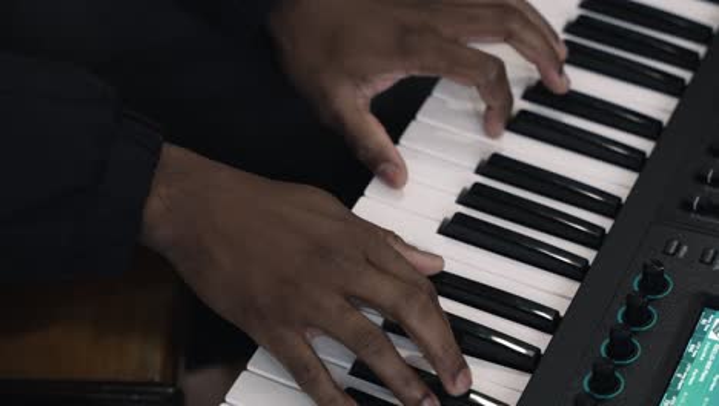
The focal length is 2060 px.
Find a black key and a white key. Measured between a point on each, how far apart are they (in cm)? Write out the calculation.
Black key: at (486, 343), depth ≈ 115.1 cm
White key: at (447, 209), depth ≈ 123.9 cm
Difference across the image ≈ 7.6 cm
Depth difference = 123.9 − 115.1 = 8.8 cm
Straight-line distance = √(difference across the image² + depth difference²) = √(7.6² + 8.8²) = 11.6 cm
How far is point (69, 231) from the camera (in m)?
1.18
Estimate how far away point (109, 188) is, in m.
1.17
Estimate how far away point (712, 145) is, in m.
1.25
